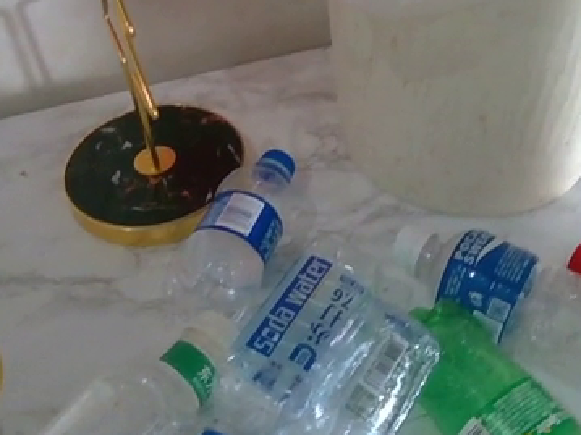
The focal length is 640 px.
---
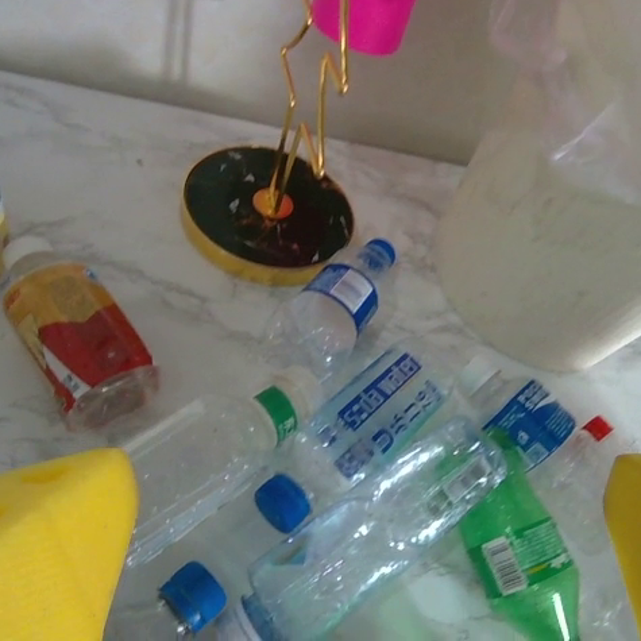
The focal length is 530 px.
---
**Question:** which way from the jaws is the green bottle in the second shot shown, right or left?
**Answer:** Right.

